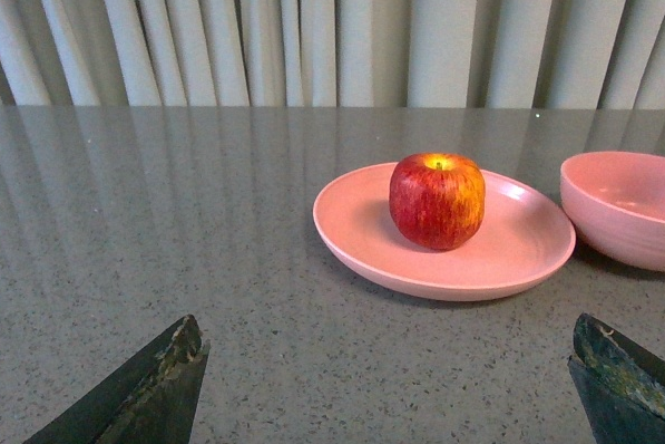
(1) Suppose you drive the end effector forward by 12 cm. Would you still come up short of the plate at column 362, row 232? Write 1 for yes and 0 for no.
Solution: 1
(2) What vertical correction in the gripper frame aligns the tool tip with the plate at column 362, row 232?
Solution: down: 11.0 cm
